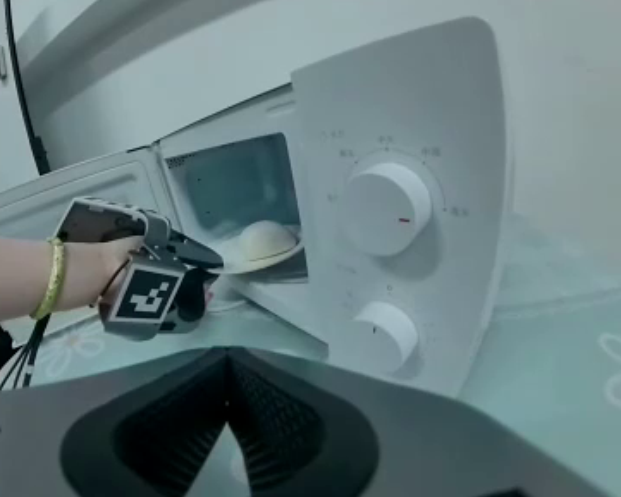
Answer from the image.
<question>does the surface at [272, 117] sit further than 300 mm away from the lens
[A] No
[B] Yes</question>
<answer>[A]</answer>
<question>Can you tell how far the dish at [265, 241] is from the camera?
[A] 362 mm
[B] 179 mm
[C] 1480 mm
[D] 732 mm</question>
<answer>[A]</answer>
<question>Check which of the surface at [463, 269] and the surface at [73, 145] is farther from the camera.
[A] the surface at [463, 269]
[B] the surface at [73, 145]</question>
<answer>[B]</answer>
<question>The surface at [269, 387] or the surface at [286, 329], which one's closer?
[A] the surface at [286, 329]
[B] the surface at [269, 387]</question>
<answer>[B]</answer>
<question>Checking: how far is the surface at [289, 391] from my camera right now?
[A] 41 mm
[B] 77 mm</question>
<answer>[B]</answer>
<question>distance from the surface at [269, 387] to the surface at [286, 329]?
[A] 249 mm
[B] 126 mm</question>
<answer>[A]</answer>
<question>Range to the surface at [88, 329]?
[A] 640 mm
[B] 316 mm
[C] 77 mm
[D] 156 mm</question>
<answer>[B]</answer>
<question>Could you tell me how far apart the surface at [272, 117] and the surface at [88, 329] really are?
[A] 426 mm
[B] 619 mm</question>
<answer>[A]</answer>
